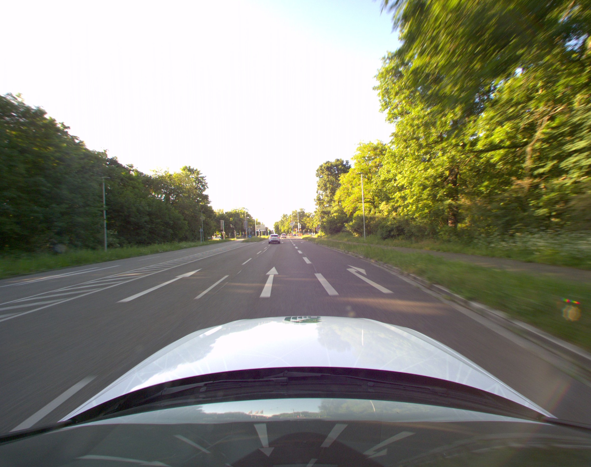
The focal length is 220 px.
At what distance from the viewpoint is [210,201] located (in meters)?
71.0

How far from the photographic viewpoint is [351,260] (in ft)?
40.6

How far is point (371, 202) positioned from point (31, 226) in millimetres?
35712

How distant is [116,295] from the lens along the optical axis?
590 cm

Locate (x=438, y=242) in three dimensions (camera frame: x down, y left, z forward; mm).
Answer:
(656, -9281, 14824)

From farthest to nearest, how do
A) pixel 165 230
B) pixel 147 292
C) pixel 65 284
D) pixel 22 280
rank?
pixel 165 230 → pixel 22 280 → pixel 65 284 → pixel 147 292

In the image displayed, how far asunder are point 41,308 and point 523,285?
32.4 ft

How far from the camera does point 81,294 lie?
6090mm

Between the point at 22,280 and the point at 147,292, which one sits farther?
the point at 22,280

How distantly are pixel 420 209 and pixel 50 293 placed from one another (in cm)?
1752

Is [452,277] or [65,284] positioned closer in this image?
[452,277]

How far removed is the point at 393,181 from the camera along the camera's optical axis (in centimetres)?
1893

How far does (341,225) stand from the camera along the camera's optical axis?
49201 millimetres

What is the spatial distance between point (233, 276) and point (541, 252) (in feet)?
36.9

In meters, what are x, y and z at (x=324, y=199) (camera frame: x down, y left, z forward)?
(-9.43, -7.24, 63.93)

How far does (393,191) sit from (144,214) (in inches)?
1399

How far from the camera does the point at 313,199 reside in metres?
62.1

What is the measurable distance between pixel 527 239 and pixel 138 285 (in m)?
14.5

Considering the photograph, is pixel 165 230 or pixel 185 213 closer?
pixel 165 230

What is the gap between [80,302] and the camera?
5304mm

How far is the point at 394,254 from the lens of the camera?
10.2 m

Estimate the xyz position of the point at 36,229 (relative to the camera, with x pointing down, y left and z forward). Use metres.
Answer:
(-0.27, 21.87, 18.40)

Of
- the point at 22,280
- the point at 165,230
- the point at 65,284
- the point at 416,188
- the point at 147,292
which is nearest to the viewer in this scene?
the point at 147,292
